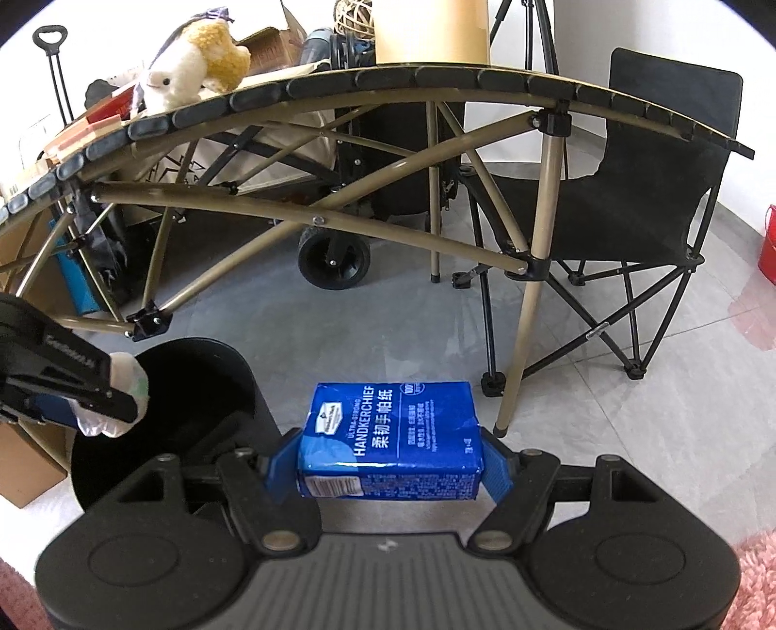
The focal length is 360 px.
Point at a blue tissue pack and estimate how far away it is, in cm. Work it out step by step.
Pixel: (373, 440)
Opposite edges: (300, 441), (480, 441)
Apparent span = 480 - 300 = 180 px
Physical span: about 6.6 cm
Depth = focal length * physical span / apparent span = 360 * 6.6 / 180 = 13.2 cm
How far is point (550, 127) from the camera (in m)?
0.230
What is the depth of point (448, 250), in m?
0.304
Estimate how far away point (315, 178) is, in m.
0.730
